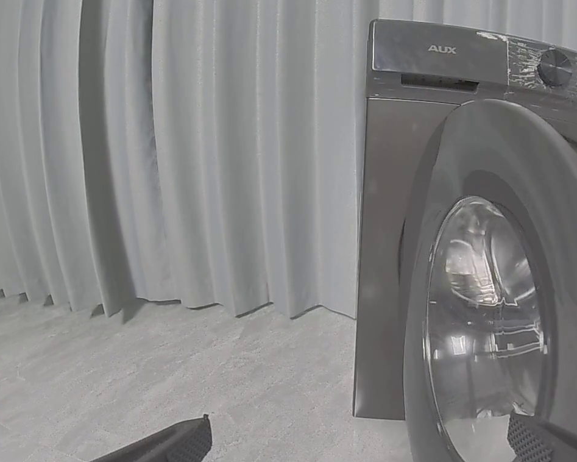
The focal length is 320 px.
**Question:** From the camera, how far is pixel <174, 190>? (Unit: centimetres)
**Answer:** 107.5 centimeters.

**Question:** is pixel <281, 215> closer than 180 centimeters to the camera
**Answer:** Yes.

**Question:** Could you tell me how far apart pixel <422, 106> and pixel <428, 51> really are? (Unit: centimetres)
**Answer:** 8.6 centimeters.

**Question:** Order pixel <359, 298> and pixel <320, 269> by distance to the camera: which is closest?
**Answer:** Pixel <359, 298>.

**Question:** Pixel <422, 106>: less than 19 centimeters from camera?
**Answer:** No.

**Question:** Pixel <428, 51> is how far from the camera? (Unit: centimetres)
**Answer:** 41.5 centimeters.

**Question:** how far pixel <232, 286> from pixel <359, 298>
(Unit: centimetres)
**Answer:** 62.3 centimeters.

